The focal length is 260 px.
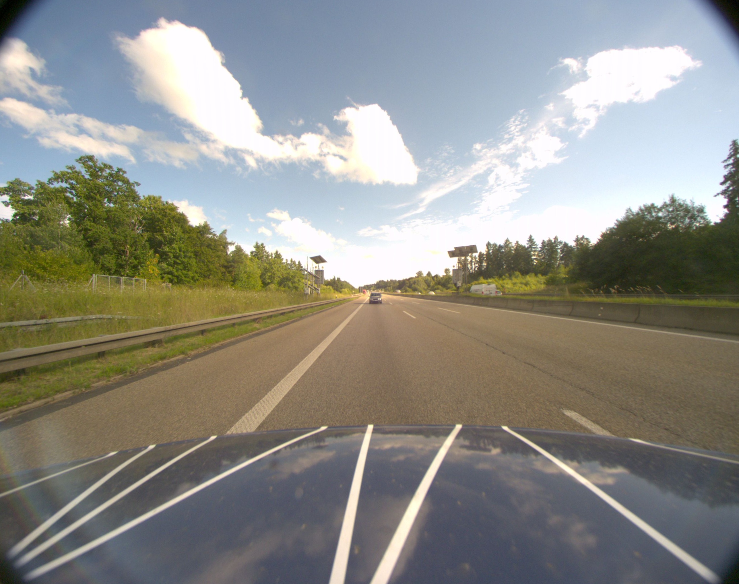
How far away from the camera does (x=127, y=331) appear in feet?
29.3

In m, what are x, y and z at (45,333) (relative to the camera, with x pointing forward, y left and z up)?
(6.97, 8.58, -1.09)

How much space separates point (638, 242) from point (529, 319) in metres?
28.8

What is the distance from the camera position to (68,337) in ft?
23.3

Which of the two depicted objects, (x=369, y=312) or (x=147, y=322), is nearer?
(x=147, y=322)

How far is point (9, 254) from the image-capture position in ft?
60.7

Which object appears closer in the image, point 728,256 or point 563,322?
point 563,322

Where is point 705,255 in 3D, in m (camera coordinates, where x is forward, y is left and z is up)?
(27.02, -35.01, 3.81)

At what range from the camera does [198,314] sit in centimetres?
1296

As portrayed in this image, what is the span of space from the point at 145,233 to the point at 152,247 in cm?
272

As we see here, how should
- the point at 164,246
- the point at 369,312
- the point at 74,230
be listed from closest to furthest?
the point at 369,312 < the point at 74,230 < the point at 164,246

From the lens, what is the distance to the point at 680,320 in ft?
30.1

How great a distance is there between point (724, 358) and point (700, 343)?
6.81 ft

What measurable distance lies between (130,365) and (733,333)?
16350 mm

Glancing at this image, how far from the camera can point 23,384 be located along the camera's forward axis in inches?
176

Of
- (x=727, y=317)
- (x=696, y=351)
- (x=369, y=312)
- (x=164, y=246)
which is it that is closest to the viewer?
(x=696, y=351)

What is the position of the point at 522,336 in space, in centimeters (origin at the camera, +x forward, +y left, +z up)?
(908, -535, -157)

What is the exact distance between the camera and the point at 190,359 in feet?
23.0

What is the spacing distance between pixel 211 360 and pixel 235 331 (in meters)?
4.14

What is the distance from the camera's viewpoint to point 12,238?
18597 millimetres

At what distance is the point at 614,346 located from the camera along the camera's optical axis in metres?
7.22

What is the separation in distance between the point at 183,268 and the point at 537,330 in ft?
186

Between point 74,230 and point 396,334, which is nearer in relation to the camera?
point 396,334
